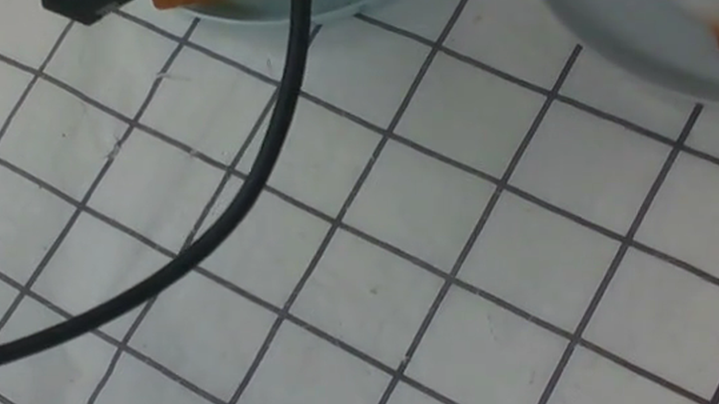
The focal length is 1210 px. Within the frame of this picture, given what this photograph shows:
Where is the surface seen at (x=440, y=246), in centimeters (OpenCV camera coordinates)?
(3.0, 1.6, 44.4)

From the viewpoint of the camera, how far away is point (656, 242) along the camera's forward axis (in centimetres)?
43.1

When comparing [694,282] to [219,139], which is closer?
[694,282]

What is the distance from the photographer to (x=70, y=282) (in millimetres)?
464

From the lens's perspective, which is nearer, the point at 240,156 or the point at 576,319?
the point at 576,319

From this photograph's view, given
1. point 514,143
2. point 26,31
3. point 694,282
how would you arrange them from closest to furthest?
point 694,282 → point 514,143 → point 26,31

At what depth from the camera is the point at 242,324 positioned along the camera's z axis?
0.45 meters

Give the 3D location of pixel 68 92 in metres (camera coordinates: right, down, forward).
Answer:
(-0.120, -0.045, 0.494)

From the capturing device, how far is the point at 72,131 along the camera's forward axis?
487mm

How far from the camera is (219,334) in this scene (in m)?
0.45

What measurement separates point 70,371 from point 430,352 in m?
0.14

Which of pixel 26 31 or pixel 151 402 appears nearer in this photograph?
pixel 151 402

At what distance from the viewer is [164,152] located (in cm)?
47.7

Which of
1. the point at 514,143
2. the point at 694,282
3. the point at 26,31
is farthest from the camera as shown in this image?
the point at 26,31

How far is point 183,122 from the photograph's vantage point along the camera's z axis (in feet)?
1.57

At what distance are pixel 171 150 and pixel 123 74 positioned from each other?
1.65 inches

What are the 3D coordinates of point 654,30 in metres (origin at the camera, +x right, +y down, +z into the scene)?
(0.108, -0.063, 0.457)

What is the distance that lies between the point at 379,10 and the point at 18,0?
15.9cm

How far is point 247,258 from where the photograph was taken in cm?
45.5

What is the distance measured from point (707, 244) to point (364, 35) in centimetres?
15.1

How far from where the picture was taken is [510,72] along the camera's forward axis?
18.25 inches

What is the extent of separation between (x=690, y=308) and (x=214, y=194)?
0.586 ft
